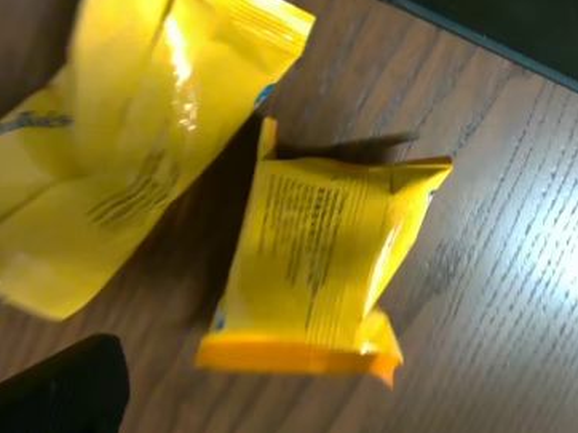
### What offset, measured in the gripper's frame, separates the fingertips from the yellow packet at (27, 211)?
Expressed in the hand's own frame, the displacement to the yellow packet at (27, 211) is 8.7cm left, 0.5cm up and 4.8cm forward.

